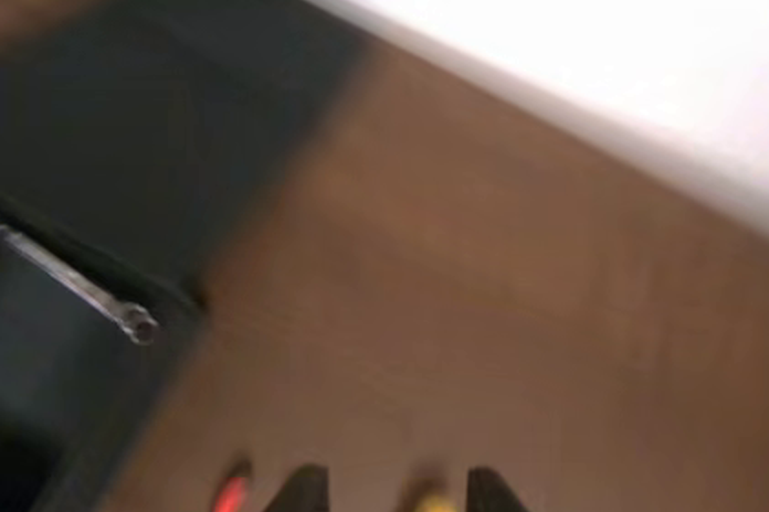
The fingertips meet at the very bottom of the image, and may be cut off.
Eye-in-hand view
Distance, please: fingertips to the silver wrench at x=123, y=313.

34.7 centimeters, roughly.

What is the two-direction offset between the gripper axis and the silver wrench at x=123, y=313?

You'd move 18.3 centimeters left and 11.2 centimeters down.

